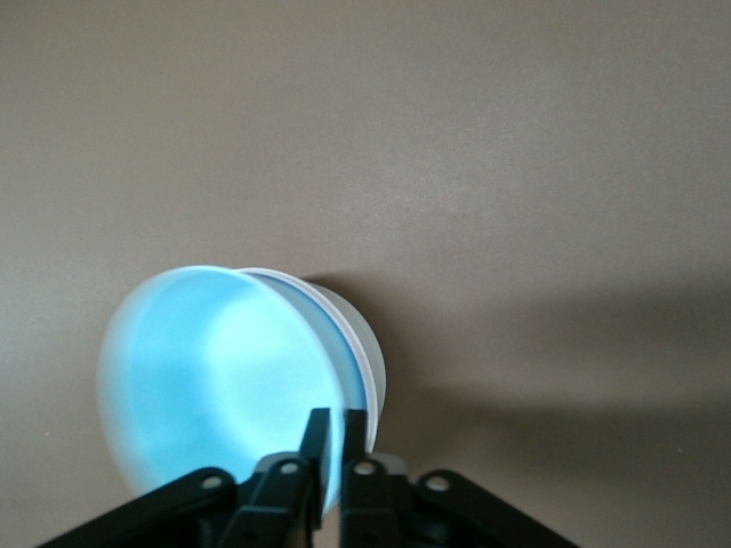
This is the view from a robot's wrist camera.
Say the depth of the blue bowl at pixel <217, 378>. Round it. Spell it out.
Twenty-three centimetres
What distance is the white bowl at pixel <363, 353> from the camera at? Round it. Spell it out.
Eighteen centimetres
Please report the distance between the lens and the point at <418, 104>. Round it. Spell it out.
Twenty-two centimetres
